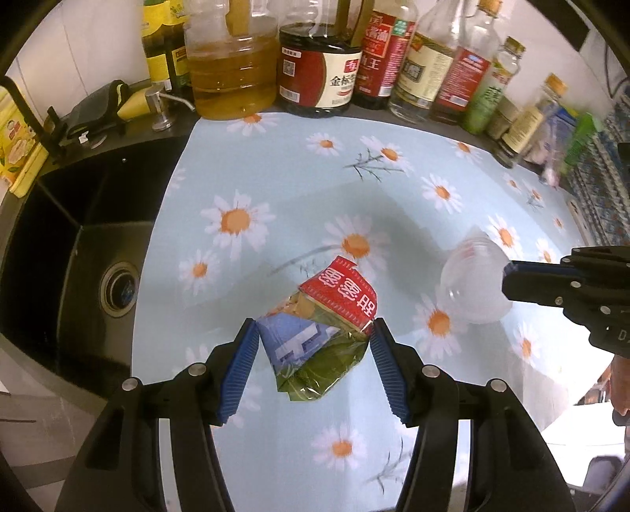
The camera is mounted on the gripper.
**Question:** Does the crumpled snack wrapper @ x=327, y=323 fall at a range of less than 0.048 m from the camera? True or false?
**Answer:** false

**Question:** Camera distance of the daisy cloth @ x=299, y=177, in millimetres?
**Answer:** 226 mm

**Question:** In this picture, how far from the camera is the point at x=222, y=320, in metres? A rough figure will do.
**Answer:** 0.17 m

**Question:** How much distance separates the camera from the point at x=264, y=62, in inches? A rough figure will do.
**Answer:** 8 in

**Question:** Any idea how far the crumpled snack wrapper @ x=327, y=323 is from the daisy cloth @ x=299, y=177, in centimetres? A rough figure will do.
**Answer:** 16 cm

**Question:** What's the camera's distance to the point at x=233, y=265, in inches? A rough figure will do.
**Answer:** 7 in

